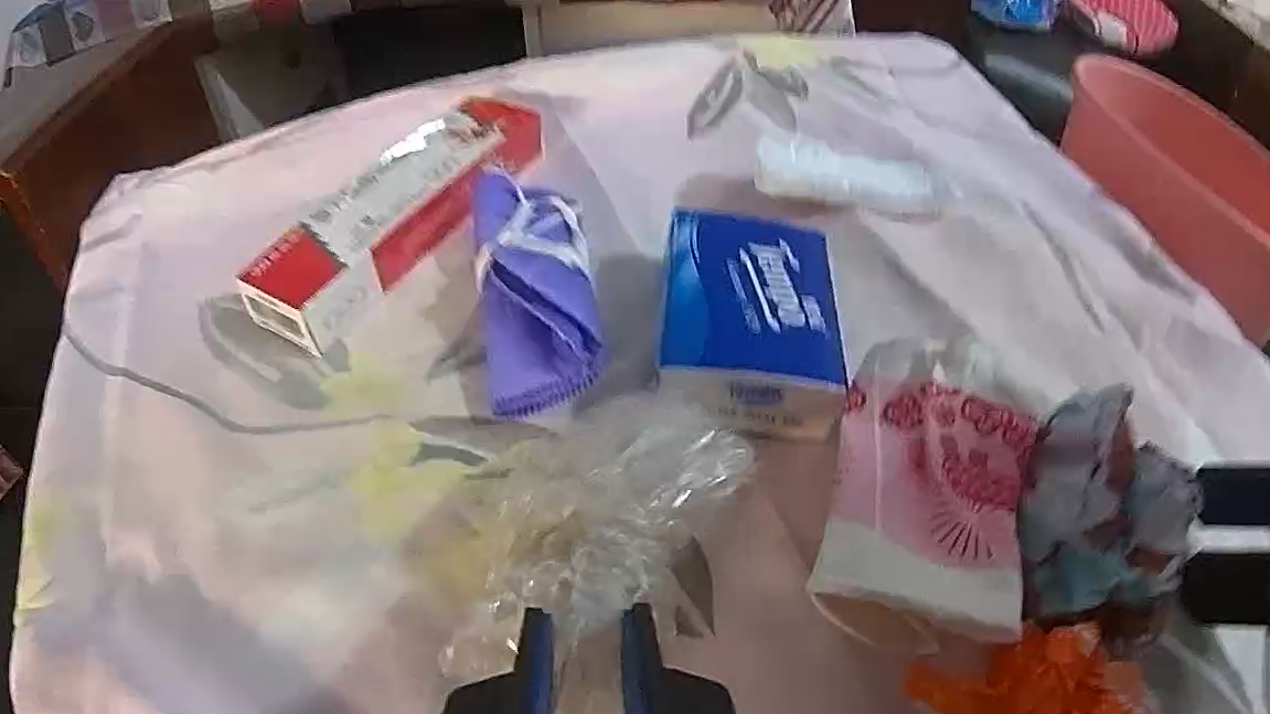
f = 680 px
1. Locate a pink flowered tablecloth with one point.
(243, 593)
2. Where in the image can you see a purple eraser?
purple eraser not visible
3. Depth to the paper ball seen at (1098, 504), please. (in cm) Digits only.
14
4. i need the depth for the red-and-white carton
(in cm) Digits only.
23
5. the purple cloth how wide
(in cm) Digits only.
4
